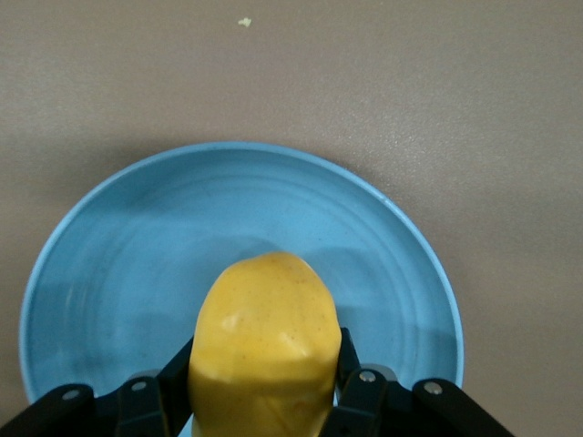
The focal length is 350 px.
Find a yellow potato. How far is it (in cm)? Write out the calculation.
Position in the image: (266, 346)
Edge pixels: (193, 344), (339, 344)
Apparent size = 339 - 193 = 146 px
Physical size ≈ 5.6 cm
Depth = focal length · physical size / apparent size = 350 · 5.6 / 146 = 13.4 cm
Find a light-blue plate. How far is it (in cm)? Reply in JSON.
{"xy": [124, 273], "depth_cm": 16.6}
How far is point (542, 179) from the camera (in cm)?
15.7
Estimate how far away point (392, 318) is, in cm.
16.1
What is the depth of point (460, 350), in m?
0.144
